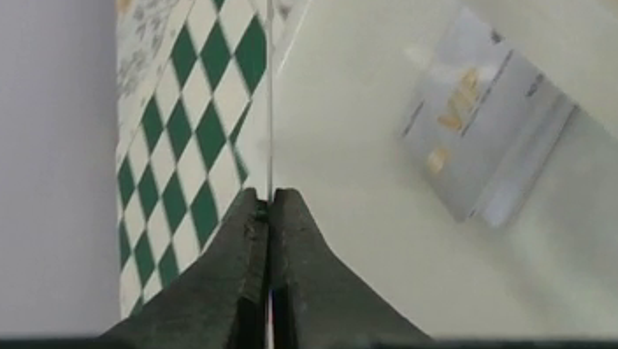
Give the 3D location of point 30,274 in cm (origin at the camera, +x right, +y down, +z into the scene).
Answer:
(-25.4, 9.1, 68.9)

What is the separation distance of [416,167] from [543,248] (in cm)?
6.4

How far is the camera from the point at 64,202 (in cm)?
71.3

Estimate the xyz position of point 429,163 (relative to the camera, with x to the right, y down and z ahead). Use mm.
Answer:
(48, -5, 307)

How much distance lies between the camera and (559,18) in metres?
0.171

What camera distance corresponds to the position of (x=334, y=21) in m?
0.265

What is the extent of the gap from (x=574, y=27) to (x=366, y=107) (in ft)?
0.464

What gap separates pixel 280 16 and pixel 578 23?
272mm

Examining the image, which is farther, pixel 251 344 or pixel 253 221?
pixel 253 221

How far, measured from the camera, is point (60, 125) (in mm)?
721

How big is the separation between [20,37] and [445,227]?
1.793 feet

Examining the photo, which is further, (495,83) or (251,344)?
(495,83)

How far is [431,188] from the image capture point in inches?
12.13

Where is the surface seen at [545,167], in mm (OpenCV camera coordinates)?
(81, -3, 267)

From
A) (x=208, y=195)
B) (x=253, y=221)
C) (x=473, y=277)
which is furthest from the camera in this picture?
(x=208, y=195)

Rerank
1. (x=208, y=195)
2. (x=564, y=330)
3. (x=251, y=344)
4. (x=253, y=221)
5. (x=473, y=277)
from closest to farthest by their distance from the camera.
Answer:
(x=251, y=344)
(x=253, y=221)
(x=564, y=330)
(x=473, y=277)
(x=208, y=195)

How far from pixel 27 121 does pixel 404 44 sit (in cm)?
51.8

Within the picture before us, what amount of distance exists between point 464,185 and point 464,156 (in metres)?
0.011

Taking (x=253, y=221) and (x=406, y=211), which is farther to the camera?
(x=406, y=211)

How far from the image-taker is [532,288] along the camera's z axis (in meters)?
0.274

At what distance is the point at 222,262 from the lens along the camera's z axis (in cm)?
10.5

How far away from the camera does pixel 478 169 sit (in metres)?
0.286

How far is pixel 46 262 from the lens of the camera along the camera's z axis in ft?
2.289
